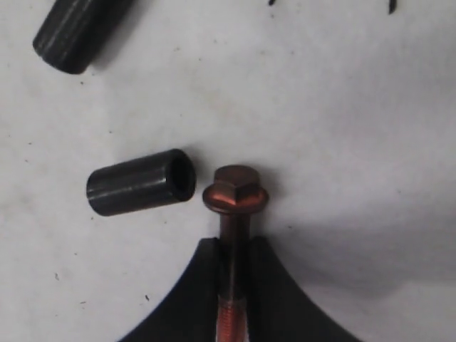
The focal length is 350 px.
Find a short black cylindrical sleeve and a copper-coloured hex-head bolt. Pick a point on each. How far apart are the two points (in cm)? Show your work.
Short black cylindrical sleeve: pixel (141, 189), depth ≈ 9.8 cm
Copper-coloured hex-head bolt: pixel (234, 193), depth ≈ 9.3 cm
Gap in the image plane ≈ 2.6 cm
Depth gap = 9.8 − 9.3 = 0.5 cm
Distance = √(gap in the image plane² + depth gap²) = √(2.6² + 0.5²) = 2.6 cm
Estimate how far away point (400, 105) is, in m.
0.090
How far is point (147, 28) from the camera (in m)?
0.107
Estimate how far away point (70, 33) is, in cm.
9.8
